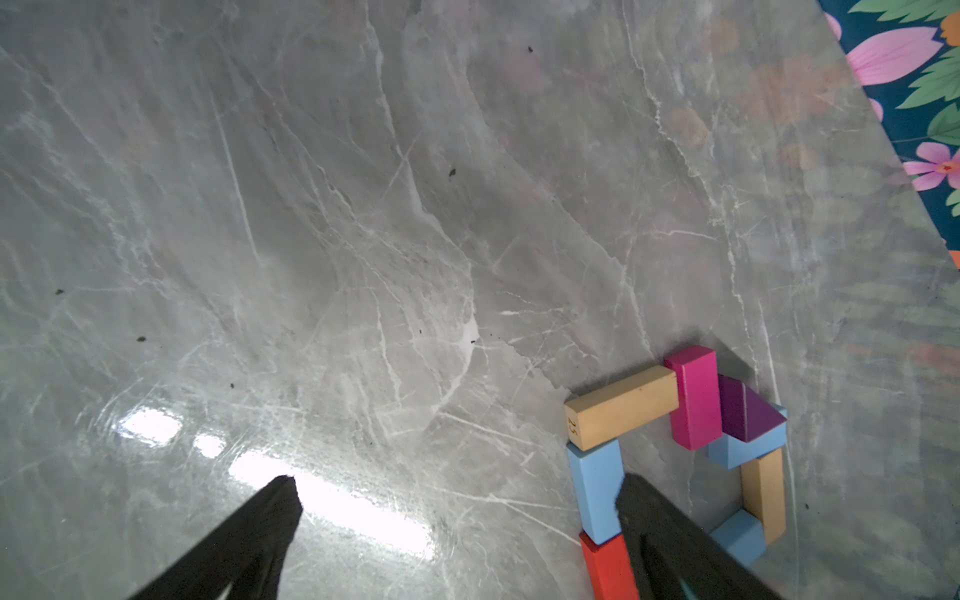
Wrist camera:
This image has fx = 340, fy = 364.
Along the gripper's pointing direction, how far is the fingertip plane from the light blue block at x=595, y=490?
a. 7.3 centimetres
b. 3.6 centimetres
a
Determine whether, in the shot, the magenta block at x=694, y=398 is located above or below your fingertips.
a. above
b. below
a
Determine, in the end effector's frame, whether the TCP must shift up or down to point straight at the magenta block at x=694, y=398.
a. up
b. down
b
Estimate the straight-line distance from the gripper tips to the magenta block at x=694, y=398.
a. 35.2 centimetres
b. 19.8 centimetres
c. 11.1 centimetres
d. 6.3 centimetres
b
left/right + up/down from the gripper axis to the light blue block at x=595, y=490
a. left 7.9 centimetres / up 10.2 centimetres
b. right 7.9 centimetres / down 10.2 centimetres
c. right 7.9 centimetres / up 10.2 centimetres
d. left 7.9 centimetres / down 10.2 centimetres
b
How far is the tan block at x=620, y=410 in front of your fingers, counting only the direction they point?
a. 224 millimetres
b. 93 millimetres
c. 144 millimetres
b
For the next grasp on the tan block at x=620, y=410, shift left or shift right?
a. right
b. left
a
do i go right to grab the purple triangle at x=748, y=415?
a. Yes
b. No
a
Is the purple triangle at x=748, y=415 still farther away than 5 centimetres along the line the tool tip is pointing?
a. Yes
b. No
a
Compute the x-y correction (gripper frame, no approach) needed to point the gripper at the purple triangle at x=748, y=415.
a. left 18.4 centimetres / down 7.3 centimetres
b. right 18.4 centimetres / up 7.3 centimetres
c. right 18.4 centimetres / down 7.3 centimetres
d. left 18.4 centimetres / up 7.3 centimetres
c
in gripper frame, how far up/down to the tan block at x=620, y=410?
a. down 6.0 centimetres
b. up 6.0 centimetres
a
